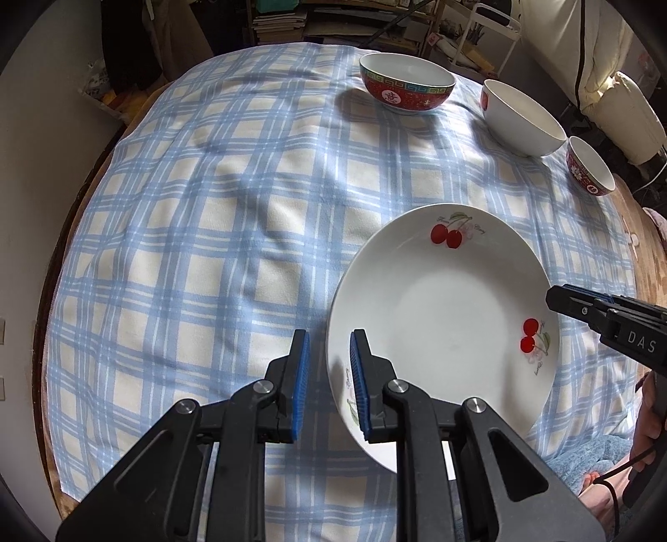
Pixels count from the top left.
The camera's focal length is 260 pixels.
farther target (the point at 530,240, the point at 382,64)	the point at 382,64
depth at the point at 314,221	7.3 inches
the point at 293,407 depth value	2.7 inches
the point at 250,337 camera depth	6.2 inches
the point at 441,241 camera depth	6.8 inches
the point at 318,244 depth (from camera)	7.1 inches
